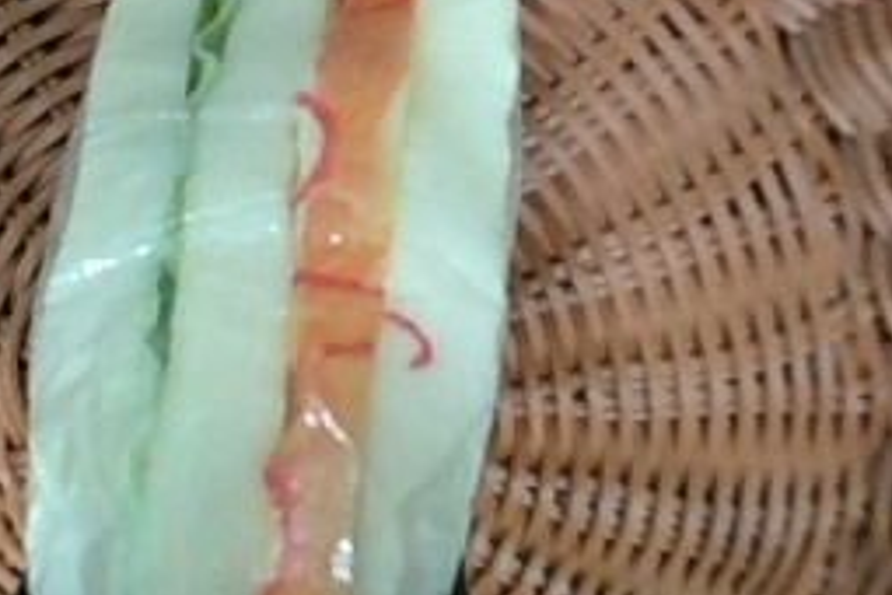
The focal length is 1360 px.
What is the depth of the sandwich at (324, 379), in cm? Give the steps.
True span ≈ 4.8 cm
Edge pixels: (33, 355), (493, 394)
Span in the image = sqrt((493 - 33)^2 + (394 - 355)^2) = 462 px
Distance from the camera = focal length * true span / span in the image = 1360 * 4.8 / 462 = 14.1 cm
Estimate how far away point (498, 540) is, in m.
0.237
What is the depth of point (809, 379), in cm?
22.9
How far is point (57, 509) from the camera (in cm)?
13.5
